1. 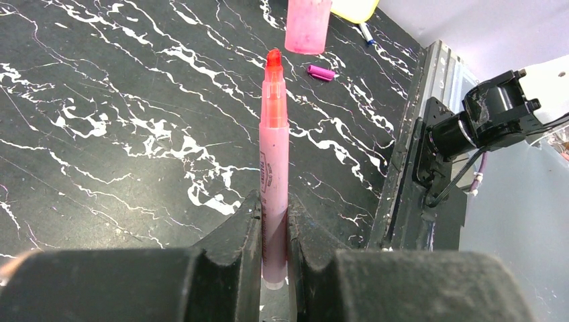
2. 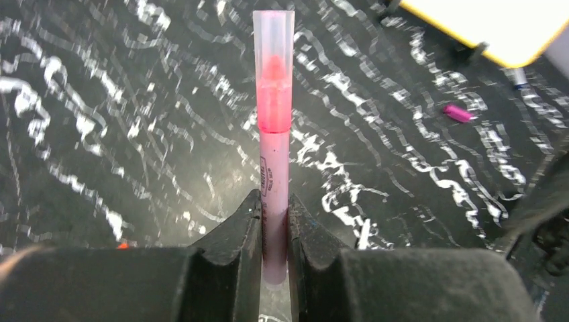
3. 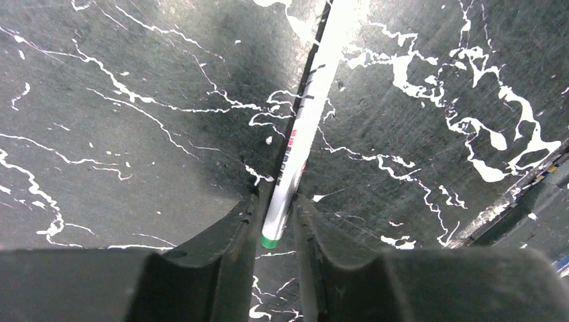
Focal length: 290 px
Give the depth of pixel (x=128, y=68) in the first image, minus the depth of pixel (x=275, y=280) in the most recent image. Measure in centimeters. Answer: 12.1 cm
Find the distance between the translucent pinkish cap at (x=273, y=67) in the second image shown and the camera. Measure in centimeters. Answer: 10.0 cm
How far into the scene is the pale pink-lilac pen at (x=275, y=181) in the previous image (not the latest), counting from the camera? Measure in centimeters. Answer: 11.1 cm
